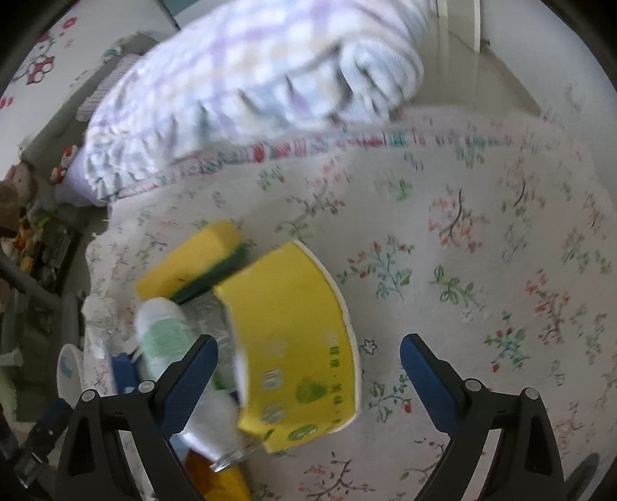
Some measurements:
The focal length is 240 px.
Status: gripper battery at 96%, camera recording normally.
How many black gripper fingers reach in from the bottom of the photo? Two
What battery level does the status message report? 96%
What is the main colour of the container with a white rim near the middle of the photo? Yellow
From the camera, how far is the white-green bottle near (166, 339)? Its depth is about 11.5 centimeters.
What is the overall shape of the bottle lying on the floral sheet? Roughly cylindrical
